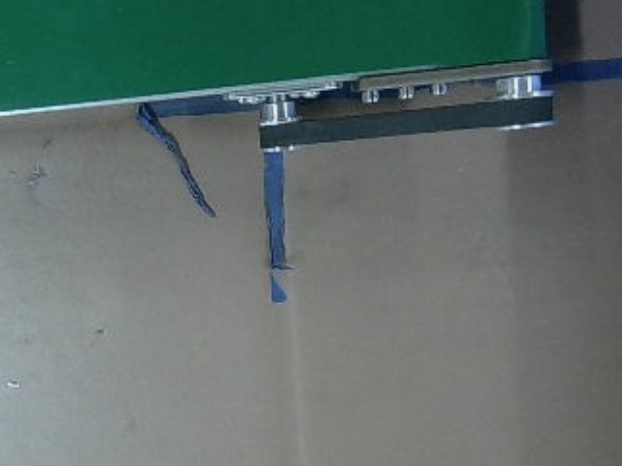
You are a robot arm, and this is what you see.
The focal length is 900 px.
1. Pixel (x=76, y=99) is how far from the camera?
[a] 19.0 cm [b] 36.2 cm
b
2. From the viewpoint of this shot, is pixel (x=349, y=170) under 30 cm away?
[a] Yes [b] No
b
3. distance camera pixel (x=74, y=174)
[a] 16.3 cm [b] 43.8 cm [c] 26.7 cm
b
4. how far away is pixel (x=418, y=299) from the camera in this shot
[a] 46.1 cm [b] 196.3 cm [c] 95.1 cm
a
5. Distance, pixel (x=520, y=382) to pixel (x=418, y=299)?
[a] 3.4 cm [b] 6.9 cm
b
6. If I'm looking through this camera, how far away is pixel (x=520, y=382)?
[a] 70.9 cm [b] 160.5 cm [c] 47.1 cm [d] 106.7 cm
c
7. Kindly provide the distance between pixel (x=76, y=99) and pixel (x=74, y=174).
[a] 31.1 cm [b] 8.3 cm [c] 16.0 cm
b
